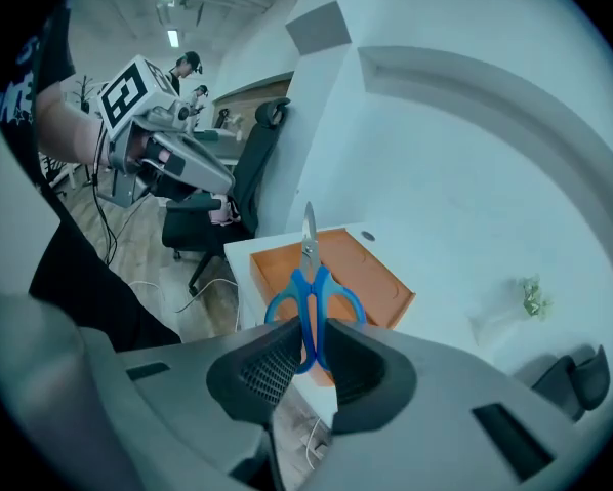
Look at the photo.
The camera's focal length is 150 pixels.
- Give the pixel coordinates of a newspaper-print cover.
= Can't see any newspaper-print cover
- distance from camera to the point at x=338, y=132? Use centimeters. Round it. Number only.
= 67
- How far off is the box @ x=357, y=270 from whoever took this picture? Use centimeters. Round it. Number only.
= 33
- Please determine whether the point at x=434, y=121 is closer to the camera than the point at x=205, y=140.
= Yes
